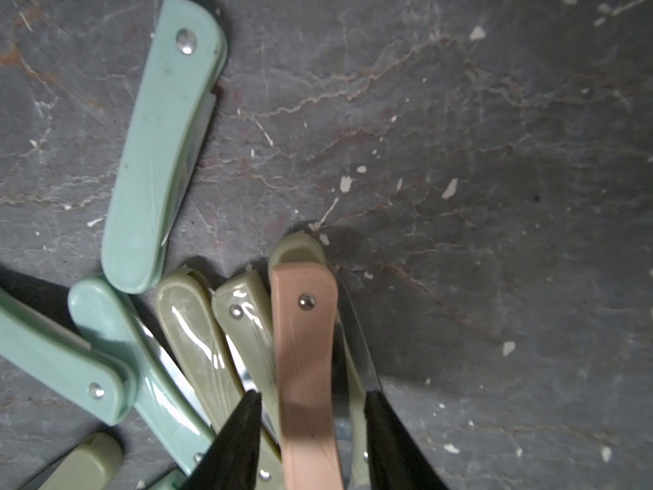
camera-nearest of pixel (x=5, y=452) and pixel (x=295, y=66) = pixel (x=295, y=66)
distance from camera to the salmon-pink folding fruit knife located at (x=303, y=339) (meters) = 0.089
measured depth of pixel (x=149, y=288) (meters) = 0.104
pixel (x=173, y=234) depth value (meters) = 0.106
